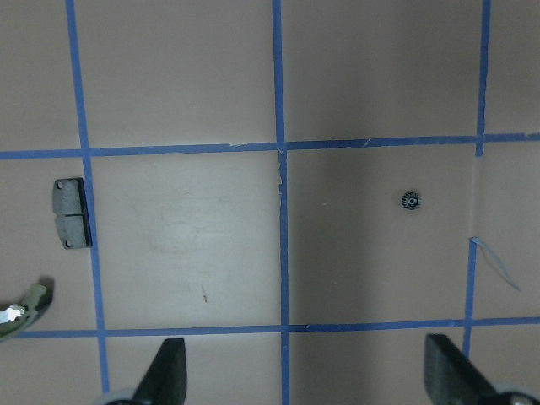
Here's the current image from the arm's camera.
From the camera, how far is the surface at x=240, y=92? Tell me briefly.
Answer: Close to 43.0 cm.
Checking: how far is the surface at x=512, y=242 from the surface at x=50, y=379? Tell me briefly.
Answer: roughly 59.7 cm
How far from the camera would you say the surface at x=432, y=173 is? Tell me briefly.
Answer: Estimated at 45.4 cm.
